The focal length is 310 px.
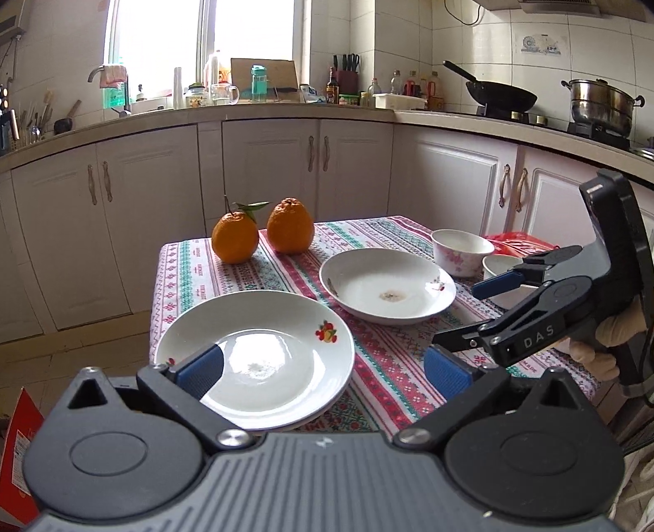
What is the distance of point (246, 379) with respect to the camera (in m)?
0.256

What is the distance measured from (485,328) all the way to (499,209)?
0.892 metres

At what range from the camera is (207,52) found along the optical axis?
1.233m

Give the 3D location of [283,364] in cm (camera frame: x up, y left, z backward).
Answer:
(-9.2, 4.1, -27.9)

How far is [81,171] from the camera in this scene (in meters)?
0.758

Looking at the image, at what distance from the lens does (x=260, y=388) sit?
0.817ft

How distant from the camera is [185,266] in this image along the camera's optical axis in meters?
0.462

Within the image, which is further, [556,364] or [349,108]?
[349,108]

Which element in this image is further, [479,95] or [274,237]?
[479,95]

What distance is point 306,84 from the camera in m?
1.447

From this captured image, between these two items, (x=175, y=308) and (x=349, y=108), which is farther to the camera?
(x=349, y=108)

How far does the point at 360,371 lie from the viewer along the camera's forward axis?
0.288m

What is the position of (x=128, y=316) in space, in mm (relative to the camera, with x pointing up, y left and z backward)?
(-201, 803, -1049)

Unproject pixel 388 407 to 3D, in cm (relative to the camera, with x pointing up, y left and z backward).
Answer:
(-12.4, -5.4, -24.7)

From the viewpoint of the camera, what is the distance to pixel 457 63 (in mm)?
1338

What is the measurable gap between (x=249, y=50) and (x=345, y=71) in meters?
0.542

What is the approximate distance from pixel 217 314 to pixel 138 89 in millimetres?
1487

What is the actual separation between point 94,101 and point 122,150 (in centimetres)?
59.5

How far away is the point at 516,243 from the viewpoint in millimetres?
666

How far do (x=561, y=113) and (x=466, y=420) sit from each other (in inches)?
58.31

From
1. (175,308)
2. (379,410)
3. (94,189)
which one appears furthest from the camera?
(94,189)

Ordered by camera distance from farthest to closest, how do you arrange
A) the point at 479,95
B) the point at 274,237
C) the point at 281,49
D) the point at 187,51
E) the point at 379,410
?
the point at 281,49 > the point at 187,51 > the point at 479,95 > the point at 274,237 > the point at 379,410

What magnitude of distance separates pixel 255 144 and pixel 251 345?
93.1 centimetres
